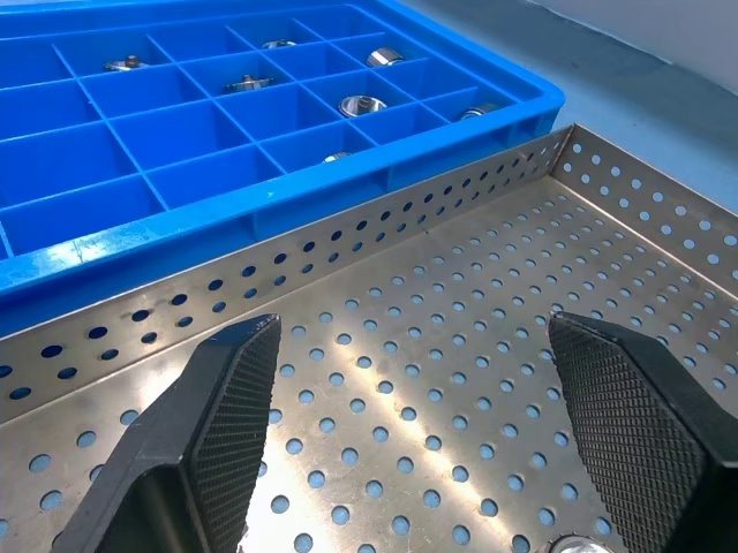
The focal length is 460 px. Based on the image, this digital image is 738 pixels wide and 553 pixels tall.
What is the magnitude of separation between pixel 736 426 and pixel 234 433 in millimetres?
72

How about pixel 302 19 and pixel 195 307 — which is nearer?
pixel 195 307

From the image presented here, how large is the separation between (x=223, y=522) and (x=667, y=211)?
0.338 meters

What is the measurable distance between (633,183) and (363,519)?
0.284 m

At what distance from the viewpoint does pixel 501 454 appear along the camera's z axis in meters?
0.198

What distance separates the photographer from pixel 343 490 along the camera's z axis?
0.179 m

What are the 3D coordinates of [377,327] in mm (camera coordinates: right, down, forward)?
(8, 27, 238)

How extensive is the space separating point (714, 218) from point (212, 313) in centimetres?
30.7

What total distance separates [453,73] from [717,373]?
0.277 m

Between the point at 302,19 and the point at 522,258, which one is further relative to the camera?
the point at 302,19

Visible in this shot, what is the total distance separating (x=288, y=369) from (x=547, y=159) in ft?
0.821

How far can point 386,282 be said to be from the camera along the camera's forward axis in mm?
261

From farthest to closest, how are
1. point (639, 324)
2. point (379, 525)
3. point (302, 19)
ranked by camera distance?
point (302, 19) → point (639, 324) → point (379, 525)

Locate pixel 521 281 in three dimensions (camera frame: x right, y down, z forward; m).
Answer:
(0.097, 0.003, 0.276)

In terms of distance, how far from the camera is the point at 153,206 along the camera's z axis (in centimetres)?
23.7

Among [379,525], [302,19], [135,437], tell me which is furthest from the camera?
[302,19]

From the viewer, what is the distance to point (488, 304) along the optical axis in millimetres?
260

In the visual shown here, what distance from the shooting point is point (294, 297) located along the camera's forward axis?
0.244 metres

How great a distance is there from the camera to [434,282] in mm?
266

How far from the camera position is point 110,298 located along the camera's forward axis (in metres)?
0.174

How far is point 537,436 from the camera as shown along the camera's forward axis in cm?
20.7

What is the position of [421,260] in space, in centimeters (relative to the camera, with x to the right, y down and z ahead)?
(3.5, -1.0, 27.7)

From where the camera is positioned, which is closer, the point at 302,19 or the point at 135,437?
the point at 135,437
